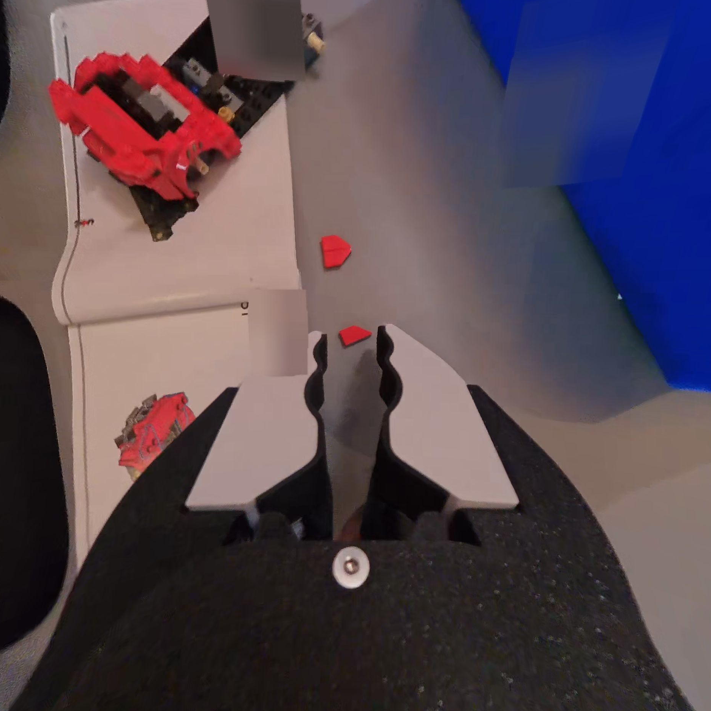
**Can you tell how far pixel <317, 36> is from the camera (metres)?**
0.160

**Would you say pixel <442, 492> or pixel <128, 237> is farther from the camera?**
pixel <128, 237>

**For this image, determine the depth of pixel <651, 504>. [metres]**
0.144

